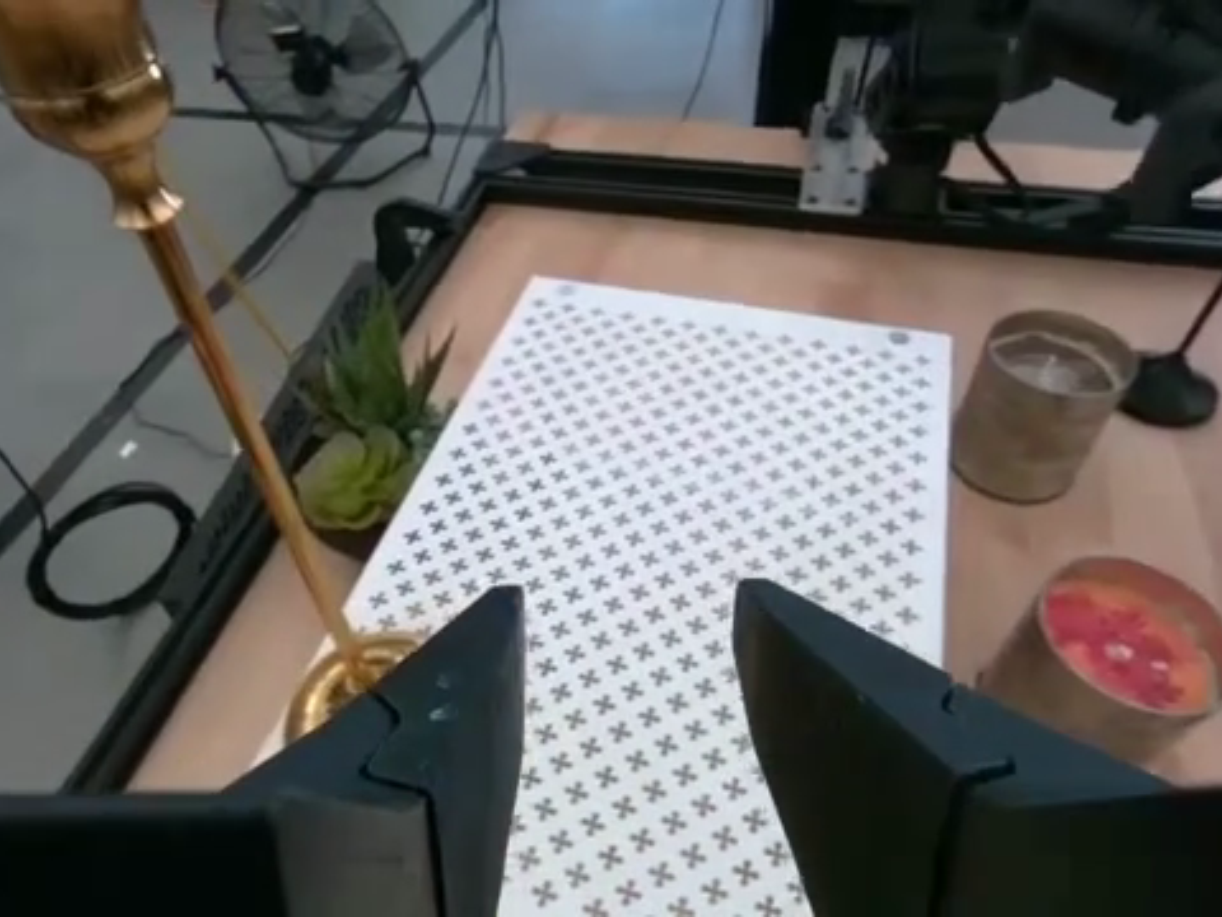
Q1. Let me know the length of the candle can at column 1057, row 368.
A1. Roughly 11.4 centimetres.

